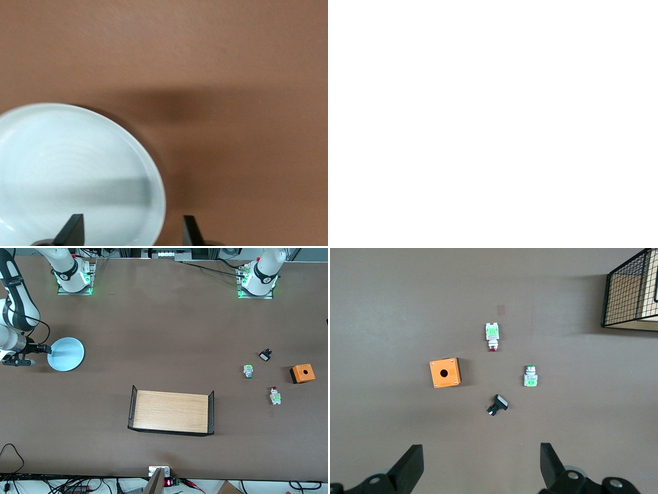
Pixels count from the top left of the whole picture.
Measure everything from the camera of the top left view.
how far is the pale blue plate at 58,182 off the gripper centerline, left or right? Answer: Should be 0.080 m to the left.
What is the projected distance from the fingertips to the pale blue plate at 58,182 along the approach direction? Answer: The pale blue plate at 58,182: 0.071 m.
